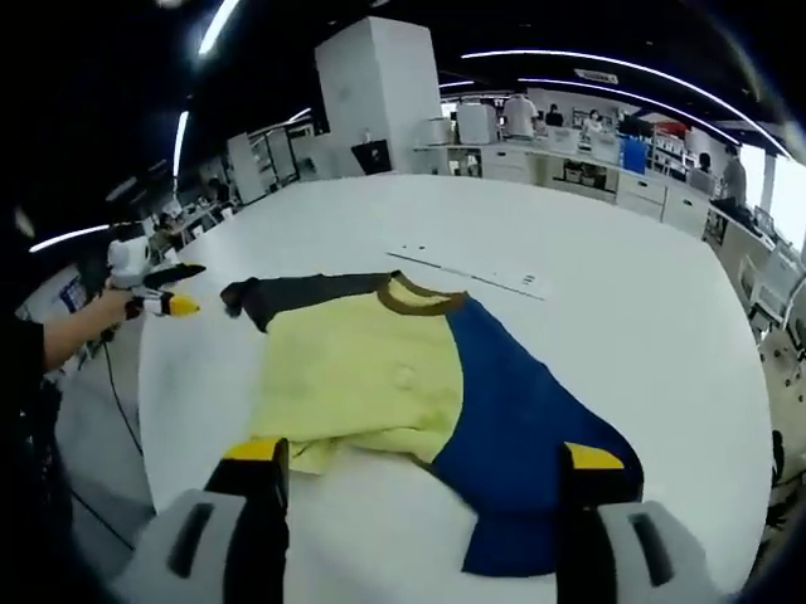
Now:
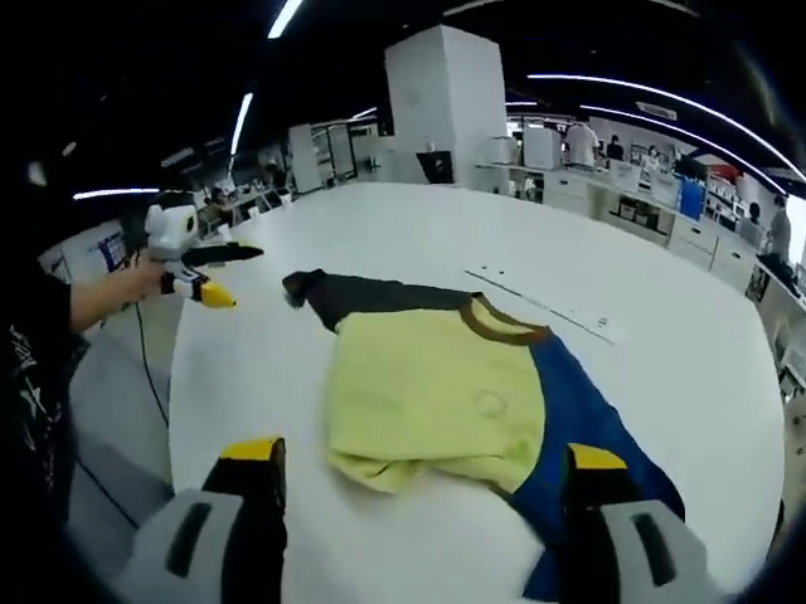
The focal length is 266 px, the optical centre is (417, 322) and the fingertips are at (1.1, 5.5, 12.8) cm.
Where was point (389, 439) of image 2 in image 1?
[309, 421]
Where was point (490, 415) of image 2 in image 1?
[405, 388]
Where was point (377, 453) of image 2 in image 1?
[298, 436]
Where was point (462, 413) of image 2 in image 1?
[378, 389]
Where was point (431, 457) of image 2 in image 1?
[347, 433]
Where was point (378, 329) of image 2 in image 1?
[301, 322]
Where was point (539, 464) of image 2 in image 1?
[457, 431]
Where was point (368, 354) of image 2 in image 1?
[293, 347]
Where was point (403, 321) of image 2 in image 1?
[324, 311]
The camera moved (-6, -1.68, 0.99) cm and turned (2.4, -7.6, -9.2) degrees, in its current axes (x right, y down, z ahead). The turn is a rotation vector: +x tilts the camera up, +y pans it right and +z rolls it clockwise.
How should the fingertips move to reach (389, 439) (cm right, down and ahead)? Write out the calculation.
Same point in image 1: (309, 421)
Lens distortion: too large to triangulate
Depth by eye ≈ 20.2 cm
Right of the camera ≈ -2.3 cm
Down from the camera ≈ 9.6 cm
From the fingertips = (right, down, depth) − fingertips = (-2.3, 9.6, 20.2) − (1.1, 5.5, 12.8) = (-3.4, 4.1, 7.4) cm
If I closed now, would that point be between the fingertips? no
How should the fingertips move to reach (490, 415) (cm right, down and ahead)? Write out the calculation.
Same point in image 1: (405, 388)
Lens distortion: too large to triangulate
Depth by eye ≈ 23.9 cm
Right of the camera ≈ 7.1 cm
Down from the camera ≈ 9.0 cm
From the fingertips = (right, down, depth) − fingertips = (7.1, 9.0, 23.9) − (1.1, 5.5, 12.8) = (6.0, 3.5, 11.1) cm
If I closed now, would that point be between the fingertips? no
